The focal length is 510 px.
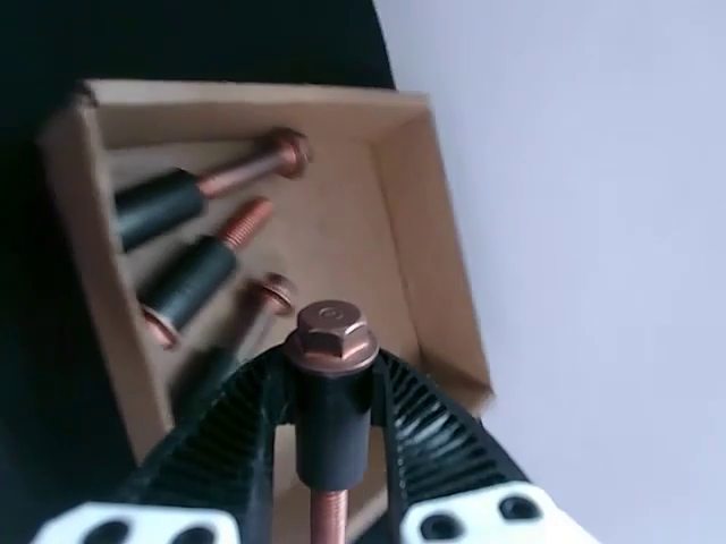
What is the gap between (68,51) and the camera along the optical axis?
16.3cm

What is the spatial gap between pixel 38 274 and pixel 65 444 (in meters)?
0.05

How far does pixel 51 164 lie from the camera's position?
0.15 m

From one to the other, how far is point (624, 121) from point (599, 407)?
0.480ft

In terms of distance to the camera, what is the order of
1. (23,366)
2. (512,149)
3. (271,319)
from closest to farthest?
(23,366)
(271,319)
(512,149)

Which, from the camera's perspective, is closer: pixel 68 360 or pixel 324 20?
pixel 68 360

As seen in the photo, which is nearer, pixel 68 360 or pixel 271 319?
pixel 68 360

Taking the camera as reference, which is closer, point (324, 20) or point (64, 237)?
point (64, 237)

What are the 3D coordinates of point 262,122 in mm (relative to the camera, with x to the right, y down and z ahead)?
(-42, -56, 191)

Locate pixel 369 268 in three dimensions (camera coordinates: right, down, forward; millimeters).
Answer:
(-3, -2, 259)

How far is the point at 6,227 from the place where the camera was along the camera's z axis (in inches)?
5.75

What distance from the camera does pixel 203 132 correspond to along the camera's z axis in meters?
0.18

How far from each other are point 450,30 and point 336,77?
0.06m

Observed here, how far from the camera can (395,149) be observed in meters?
0.26

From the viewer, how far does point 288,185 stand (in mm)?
224

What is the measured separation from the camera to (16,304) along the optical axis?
0.15 metres

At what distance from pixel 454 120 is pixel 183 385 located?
7.39 inches

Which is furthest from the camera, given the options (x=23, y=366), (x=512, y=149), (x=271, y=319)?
(x=512, y=149)

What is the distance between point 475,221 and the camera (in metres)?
0.28

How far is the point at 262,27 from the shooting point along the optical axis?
222 millimetres

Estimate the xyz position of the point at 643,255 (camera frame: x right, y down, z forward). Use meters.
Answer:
(0.123, -0.008, 0.235)

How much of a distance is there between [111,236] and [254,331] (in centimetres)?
7.2

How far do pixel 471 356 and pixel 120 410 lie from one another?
0.16 metres
